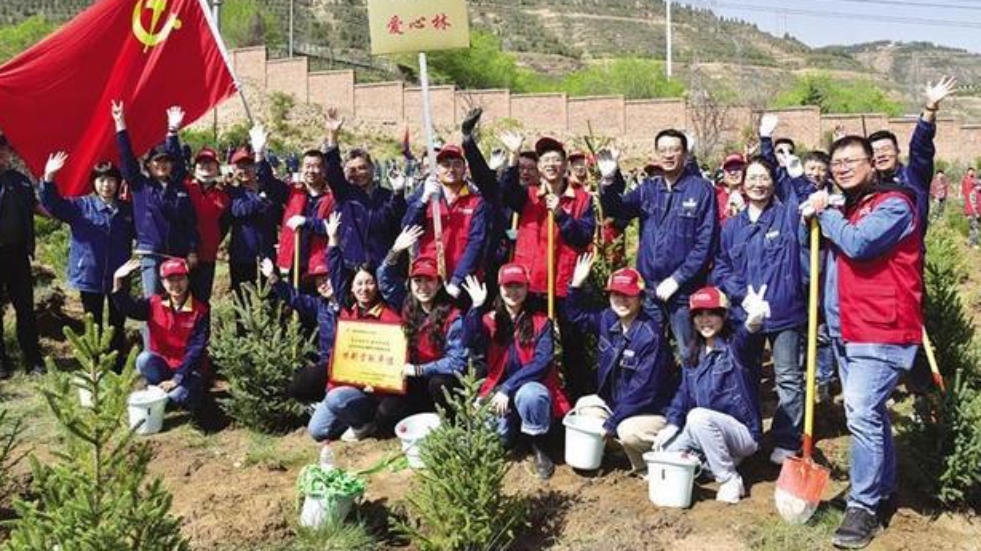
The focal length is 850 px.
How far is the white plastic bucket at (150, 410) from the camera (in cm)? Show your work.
Edges: (148, 386), (148, 435)
Real span ≈ 36.4 cm
Span in pixels = 435 − 386 = 49 px
Depth = focal length × real span ÷ span in pixels = 850 × 36.4 ÷ 49 = 631.4 cm
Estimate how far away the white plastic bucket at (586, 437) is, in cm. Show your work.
Edges: (584, 411), (584, 471)
Real span ≈ 37.9 cm
Span in pixels = 471 − 411 = 60 px
Depth = focal length × real span ÷ span in pixels = 850 × 37.9 ÷ 60 = 536.9 cm
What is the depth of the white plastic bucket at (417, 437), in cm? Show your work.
Edges: (417, 413), (417, 468)
Real span ≈ 35.7 cm
Span in pixels = 468 − 413 = 55 px
Depth = focal length × real span ÷ span in pixels = 850 × 35.7 ÷ 55 = 551.7 cm
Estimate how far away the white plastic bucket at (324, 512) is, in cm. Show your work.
Edges: (300, 510), (352, 510)
Real span ≈ 28.4 cm
Span in pixels = 352 − 300 = 52 px
Depth = focal length × real span ÷ span in pixels = 850 × 28.4 ÷ 52 = 464.2 cm
